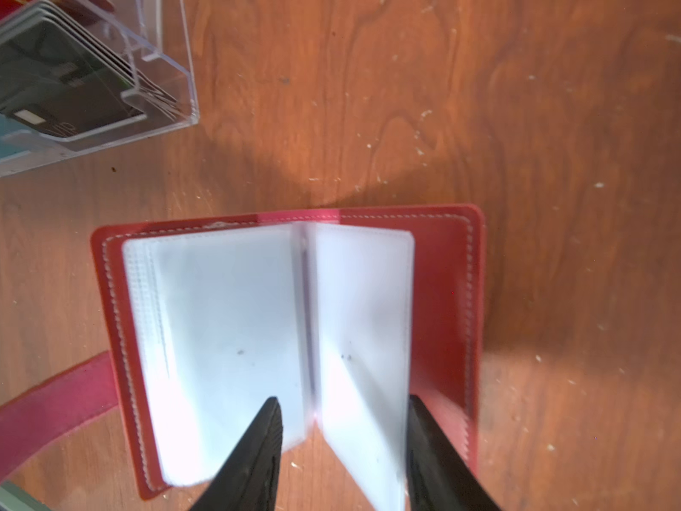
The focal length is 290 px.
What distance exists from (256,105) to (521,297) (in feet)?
0.458

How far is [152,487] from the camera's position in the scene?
0.107m

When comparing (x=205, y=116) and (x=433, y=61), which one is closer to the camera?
(x=433, y=61)

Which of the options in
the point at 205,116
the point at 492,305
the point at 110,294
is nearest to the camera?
the point at 110,294

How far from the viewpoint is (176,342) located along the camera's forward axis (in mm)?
103

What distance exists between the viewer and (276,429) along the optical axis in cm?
8.5

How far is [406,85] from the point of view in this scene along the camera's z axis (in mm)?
112

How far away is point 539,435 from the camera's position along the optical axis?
0.390 feet

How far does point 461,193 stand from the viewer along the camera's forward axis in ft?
0.370

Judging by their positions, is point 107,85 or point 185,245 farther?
point 107,85

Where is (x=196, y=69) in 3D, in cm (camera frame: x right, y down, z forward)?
(-7.2, -8.7, 14.2)

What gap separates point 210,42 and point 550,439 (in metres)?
0.224

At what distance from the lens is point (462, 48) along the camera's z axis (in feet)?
0.342

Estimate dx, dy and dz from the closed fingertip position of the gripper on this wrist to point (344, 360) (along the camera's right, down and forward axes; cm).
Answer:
(0.2, -0.9, 2.1)

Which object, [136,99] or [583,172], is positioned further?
[136,99]

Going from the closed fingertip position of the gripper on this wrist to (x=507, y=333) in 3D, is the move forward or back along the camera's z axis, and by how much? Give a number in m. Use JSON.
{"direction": "forward", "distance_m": 0.021}

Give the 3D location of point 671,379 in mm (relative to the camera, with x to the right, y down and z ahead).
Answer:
(116, 40, 101)

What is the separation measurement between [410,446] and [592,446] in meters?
0.085

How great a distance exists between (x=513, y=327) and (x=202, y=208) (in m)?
0.158

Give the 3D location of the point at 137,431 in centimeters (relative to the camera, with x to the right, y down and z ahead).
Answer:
(-7.1, 5.8, 10.2)

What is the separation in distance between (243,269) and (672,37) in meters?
0.157

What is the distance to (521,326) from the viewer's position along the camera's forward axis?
11.4 centimetres

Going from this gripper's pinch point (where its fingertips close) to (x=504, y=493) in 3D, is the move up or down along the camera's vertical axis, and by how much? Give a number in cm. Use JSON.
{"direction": "down", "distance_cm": 4.9}

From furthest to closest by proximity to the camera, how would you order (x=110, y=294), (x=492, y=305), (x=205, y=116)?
(x=205, y=116) > (x=492, y=305) > (x=110, y=294)

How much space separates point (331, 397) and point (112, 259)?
97 millimetres

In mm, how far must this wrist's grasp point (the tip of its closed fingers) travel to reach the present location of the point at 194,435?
58

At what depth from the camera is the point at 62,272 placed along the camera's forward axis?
20.9cm
